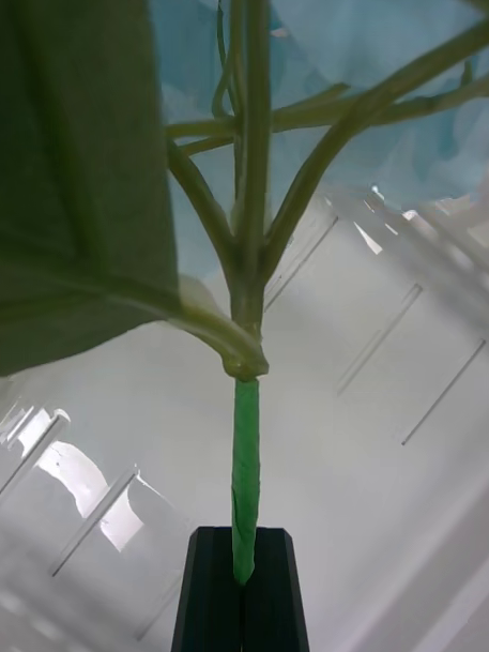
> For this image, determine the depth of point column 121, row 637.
22.9 cm
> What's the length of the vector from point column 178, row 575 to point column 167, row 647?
4.2 cm
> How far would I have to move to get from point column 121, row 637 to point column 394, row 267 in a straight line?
25.4 cm
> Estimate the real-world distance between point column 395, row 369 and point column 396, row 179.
9.9 cm
